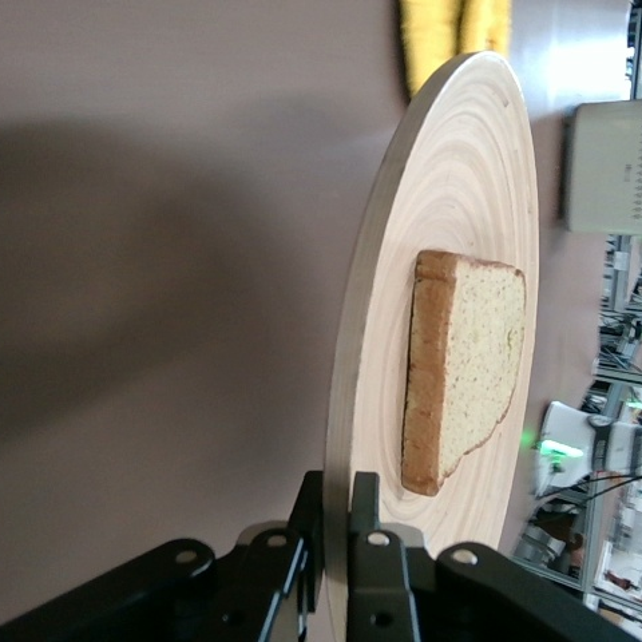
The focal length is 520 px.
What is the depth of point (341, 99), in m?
0.40
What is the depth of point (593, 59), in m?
1.06
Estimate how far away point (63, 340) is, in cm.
24.6
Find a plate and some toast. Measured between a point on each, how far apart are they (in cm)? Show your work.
Plate: at (475, 174), depth: about 26.4 cm
Toast: at (468, 363), depth: about 25.8 cm
Offset in the image plane: about 9.6 cm
Depth offset = 26.4 - 25.8 = 0.6 cm
Total distance = sqrt(offset in the image plane^2 + depth offset^2) = sqrt(9.6^2 + 0.6^2) = 9.6 cm
